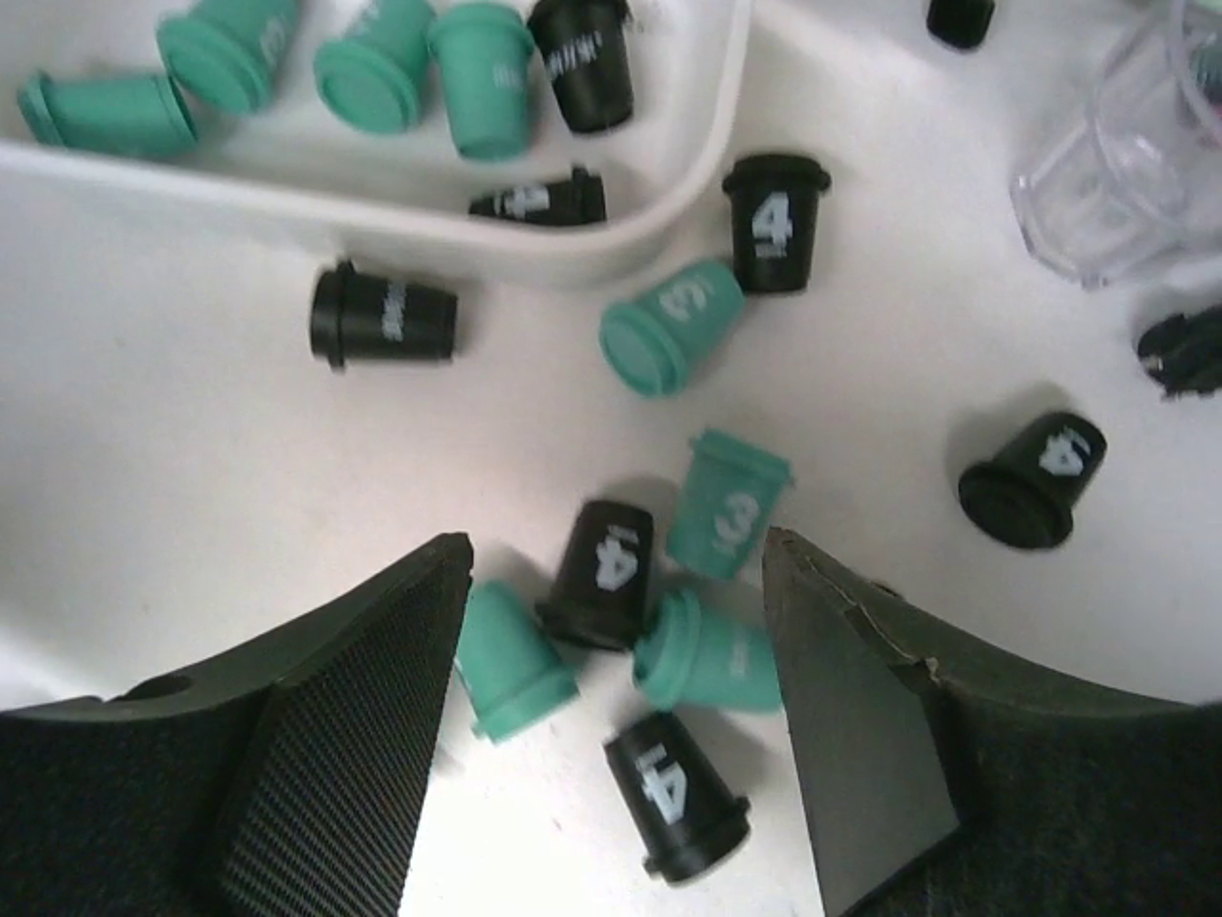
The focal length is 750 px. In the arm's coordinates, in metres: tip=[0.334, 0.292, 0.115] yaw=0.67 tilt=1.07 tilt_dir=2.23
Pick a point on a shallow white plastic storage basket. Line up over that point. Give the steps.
Shallow white plastic storage basket: at (291, 172)
Where the gripper would land: (594, 573)
Gap right in the image ≈ -0.110 m
Gap up in the image ≈ 0.145 m
Image right, in the arm's axes = (cos(yaw), sin(yaw)) = (cos(0.67), sin(0.67)) = (0.784, 0.621)
Image up, in the arm's axes = (-sin(yaw), cos(yaw)) = (-0.621, 0.784)
Move = gap right · image right + gap up · image up = -0.110 · (0.784, 0.621) + 0.145 · (-0.621, 0.784) = (-0.176, 0.045) m
Goal = tip + move = (0.334, 0.292) + (-0.176, 0.045) = (0.158, 0.337) m
Distance to move = √((-0.176)² + 0.045²) = 0.182 m
Lined up before moving (within 0.02 m)? 0.182 ≥ 0.02, so no
